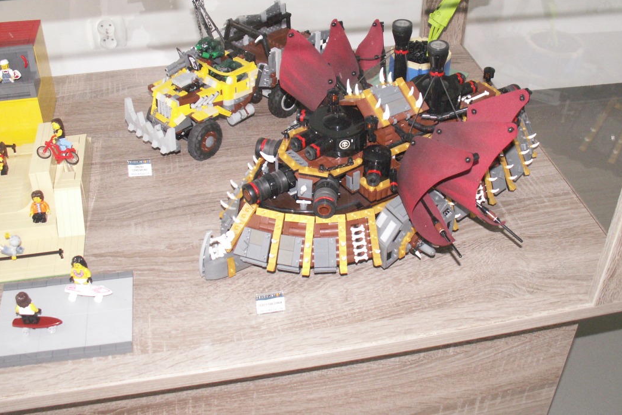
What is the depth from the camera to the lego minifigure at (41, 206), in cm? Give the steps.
Edges: (39, 190), (39, 223)
Real span across the view ≈ 4.2 cm
Span in the image = 223 − 190 = 33 px
Focal length ≈ 720 px
Distance from the camera = focal length × real span / span in the image = 720 × 4.2 / 33 = 91.6 cm
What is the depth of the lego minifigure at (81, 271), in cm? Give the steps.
Edges: (80, 255), (80, 284)
Real span across the view ≈ 3.2 cm
Span in the image = 284 − 255 = 29 px
Distance from the camera = focal length × real span / span in the image = 720 × 3.2 / 29 = 79.4 cm
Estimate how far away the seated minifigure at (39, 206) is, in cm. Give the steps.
Edges: (40, 190), (37, 223)
Real span across the view ≈ 4.2 cm
Span in the image = √((40 − 37)² + (223 − 190)²) = 33 px
Distance from the camera = focal length × real span / span in the image = 720 × 4.2 / 33 = 91.6 cm
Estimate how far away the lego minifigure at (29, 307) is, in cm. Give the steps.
Edges: (15, 295), (38, 322)
Real span across the view ≈ 3.7 cm
Span in the image = √((38 − 15)² + (322 − 295)²) = 35 px
Distance from the camera = focal length × real span / span in the image = 720 × 3.7 / 35 = 76.1 cm
